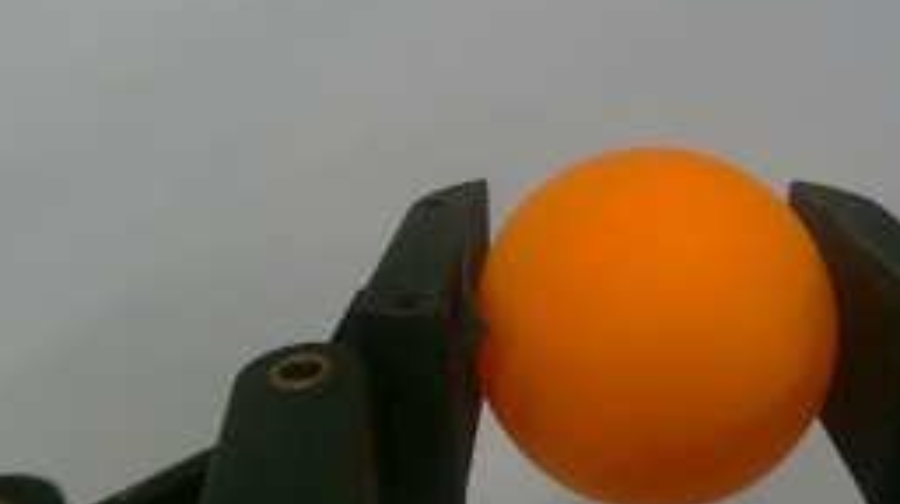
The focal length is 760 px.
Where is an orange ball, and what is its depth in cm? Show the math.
Location: (656, 295)
Opposite edges: (492, 329), (835, 329)
Size in the image = 835 - 492 = 343 px
Actual size ~ 3.9 cm
Depth = focal length * actual size / size in the image = 760 * 3.9 / 343 = 8.6 cm
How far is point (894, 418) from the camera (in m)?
0.079
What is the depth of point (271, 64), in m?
0.229
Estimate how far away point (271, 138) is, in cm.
21.8
